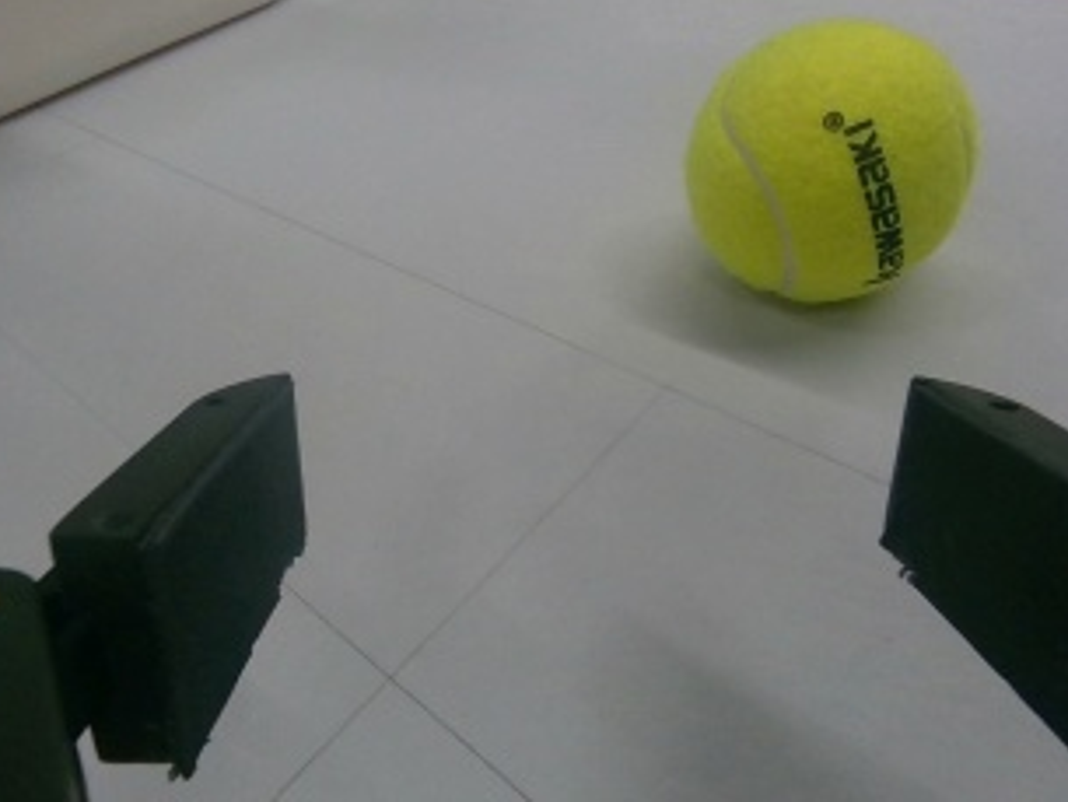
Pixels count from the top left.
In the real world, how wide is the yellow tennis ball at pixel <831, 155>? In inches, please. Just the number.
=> 2.4
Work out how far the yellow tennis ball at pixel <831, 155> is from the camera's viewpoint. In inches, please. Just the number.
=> 6.2
